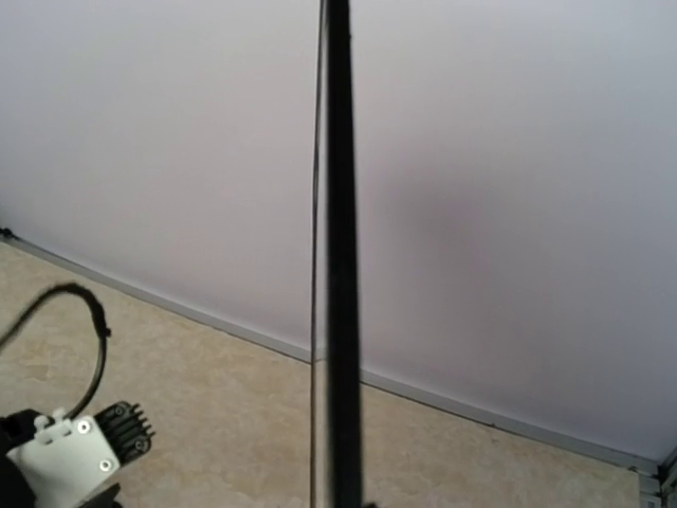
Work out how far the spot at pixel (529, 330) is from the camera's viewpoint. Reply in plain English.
From the viewpoint of this photo, the spot at pixel (529, 330) is 24.8 inches away.

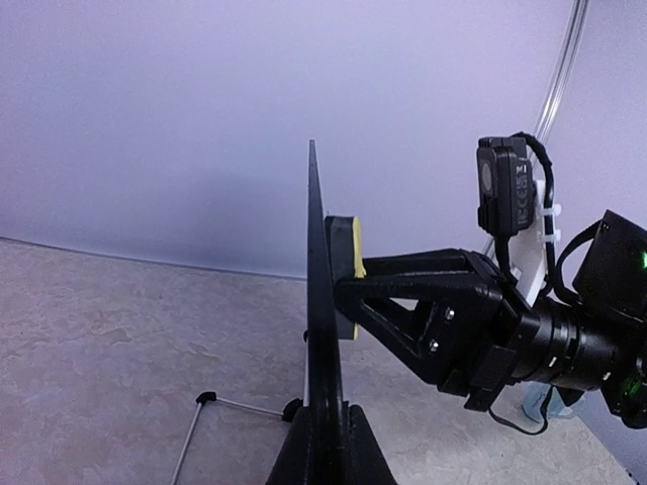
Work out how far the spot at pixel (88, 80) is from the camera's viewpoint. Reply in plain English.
From the viewpoint of this photo, the spot at pixel (88, 80) is 17.1 inches away.

